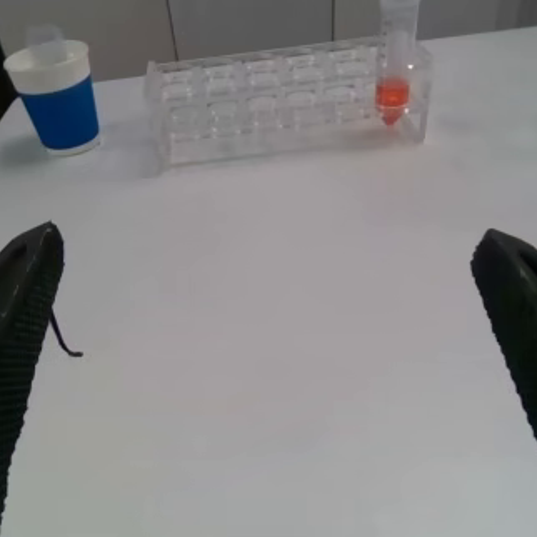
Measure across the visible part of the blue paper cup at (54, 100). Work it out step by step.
Actual size ~ 8.6 cm
Endpoints: (48, 66), (65, 155)
Size in pixels = sqrt((65 - 48)**2 + (155 - 66)**2) = 91 px
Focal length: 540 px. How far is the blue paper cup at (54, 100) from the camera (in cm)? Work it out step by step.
Depth = focal length * actual size / size in pixels = 540 * 8.6 / 91 = 51.0 cm
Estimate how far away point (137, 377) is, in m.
0.315
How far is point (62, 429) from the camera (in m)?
0.294
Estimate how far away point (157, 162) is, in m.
0.497
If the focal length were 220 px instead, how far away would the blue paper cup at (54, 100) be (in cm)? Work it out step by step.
Depth = focal length * actual size / size in pixels = 220 * 8.6 / 91 = 20.8 cm
